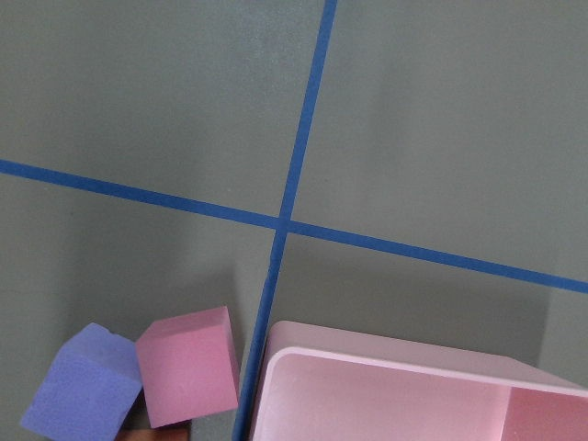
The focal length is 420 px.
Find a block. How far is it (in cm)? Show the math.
Position in the image: (88, 390)
Edges: (49, 369), (127, 411)
Span in the image = sqrt((127 - 49)^2 + (411 - 369)^2) = 89 px
Actual span ≈ 5.8 cm
Depth = focal length * actual span / span in the image = 420 * 5.8 / 89 = 27.4 cm
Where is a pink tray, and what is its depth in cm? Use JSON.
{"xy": [337, 385], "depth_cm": 36.0}
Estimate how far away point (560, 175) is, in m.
0.38
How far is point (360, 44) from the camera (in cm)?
35.7
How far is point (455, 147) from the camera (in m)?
0.37
